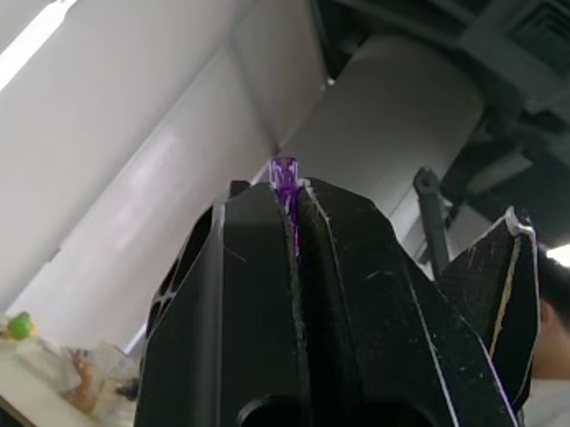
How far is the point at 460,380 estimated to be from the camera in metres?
0.065

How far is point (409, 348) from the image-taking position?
0.216 ft

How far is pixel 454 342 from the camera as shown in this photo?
0.068m

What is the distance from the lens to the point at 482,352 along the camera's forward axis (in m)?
0.068

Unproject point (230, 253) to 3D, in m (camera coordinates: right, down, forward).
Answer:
(-0.006, 0.004, 0.073)

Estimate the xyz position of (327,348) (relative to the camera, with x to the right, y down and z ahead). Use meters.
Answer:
(0.004, 0.014, 0.069)

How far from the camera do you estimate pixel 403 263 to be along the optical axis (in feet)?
0.244

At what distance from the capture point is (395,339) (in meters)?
0.066

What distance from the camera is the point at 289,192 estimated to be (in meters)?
0.096

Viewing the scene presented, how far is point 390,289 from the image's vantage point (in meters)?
0.071
